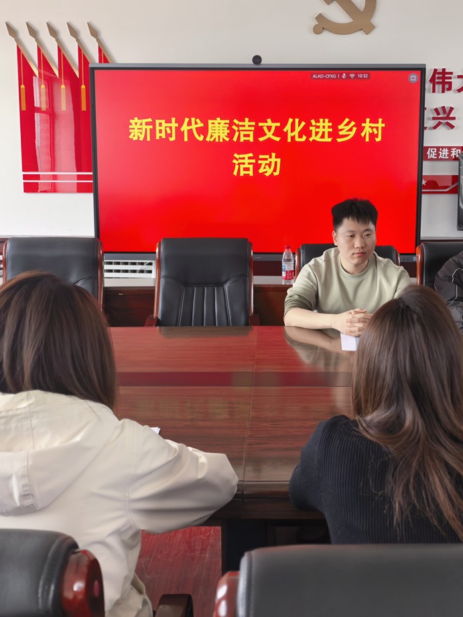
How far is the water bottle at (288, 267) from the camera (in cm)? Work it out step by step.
Edge pixels: (288, 245), (287, 284)
Actual span ≈ 21.6 cm
Apparent span = √((288 - 287)² + (284 - 245)²) = 39 px
Focal length ≈ 700 px
Depth = focal length · actual span / apparent span = 700 · 21.6 / 39 = 387.7 cm
